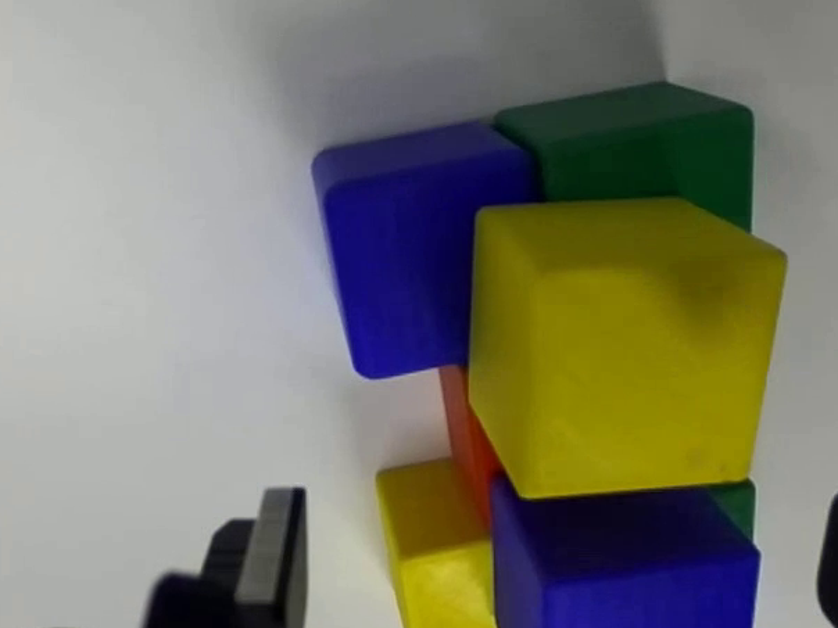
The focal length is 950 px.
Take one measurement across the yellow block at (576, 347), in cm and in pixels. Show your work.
Physical size ≈ 6.3 cm
Endpoints: (471, 347), (770, 347)
Apparent size = 770 − 471 = 299 px
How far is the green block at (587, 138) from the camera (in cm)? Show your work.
Physical size ≈ 6.4 cm
Endpoints: (495, 124), (753, 163)
Apparent size = √((753 − 495)² + (163 − 124)²) = 261 px
Distance from the camera = focal length × physical size ÷ apparent size = 950 × 6.4 ÷ 261 = 23.3 cm
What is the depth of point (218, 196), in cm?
26.1
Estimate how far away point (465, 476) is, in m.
0.283
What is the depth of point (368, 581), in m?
0.319
